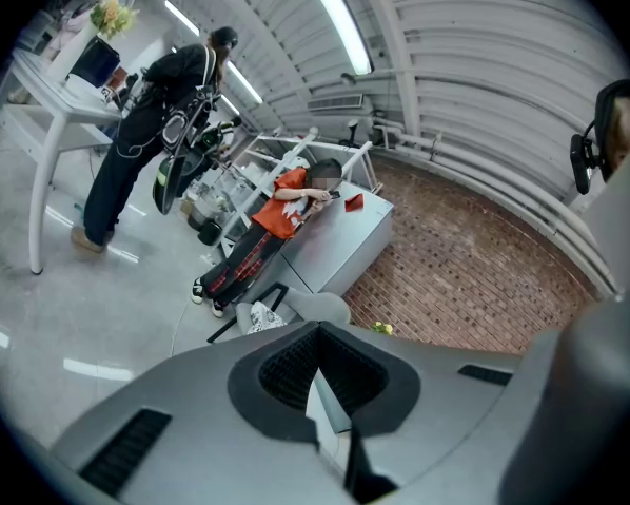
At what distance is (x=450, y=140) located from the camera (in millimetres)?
1328

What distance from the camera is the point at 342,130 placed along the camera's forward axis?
7.149 feet

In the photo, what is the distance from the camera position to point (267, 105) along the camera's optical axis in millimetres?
3369

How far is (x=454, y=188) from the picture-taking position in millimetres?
1422

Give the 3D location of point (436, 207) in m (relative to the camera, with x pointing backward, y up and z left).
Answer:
(-1.473, 0.487, -1.347)

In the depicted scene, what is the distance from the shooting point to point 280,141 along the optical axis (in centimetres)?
241.8

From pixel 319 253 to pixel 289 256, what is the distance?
28.8 cm

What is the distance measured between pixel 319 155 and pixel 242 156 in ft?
7.27

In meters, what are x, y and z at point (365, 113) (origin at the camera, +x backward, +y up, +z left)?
(-1.656, 1.862, -0.675)

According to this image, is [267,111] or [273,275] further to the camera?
[267,111]

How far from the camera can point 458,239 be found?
1.27 m

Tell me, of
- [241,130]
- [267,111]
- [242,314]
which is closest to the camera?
[242,314]

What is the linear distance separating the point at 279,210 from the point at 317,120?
2.49m

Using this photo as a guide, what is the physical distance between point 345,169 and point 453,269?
1.39 metres

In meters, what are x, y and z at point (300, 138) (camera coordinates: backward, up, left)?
(-2.143, 1.770, 0.224)

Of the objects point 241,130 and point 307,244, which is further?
point 241,130

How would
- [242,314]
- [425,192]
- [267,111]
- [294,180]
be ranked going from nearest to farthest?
[242,314]
[294,180]
[425,192]
[267,111]

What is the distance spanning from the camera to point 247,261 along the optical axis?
1.06 m

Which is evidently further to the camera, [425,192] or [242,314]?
[425,192]

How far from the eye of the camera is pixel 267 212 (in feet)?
3.44

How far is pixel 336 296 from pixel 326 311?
0.13 metres

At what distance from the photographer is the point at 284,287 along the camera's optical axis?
1019 millimetres

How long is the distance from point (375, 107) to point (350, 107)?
0.40 meters
